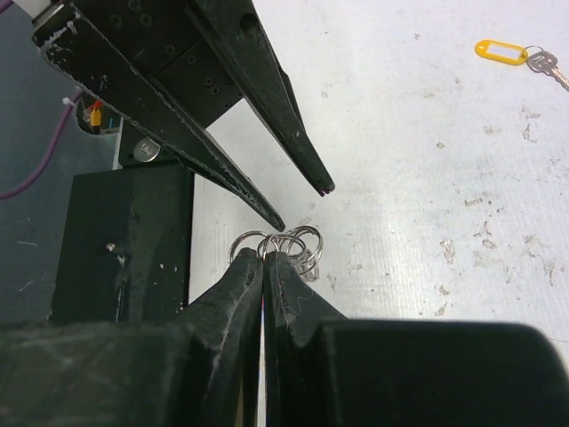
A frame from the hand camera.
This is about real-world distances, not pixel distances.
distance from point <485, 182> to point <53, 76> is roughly 20 inches
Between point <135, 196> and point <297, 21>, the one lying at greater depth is point <297, 21>.
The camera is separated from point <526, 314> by 12 inches.
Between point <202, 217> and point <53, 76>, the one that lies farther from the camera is point <53, 76>.
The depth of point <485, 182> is 14 inches.
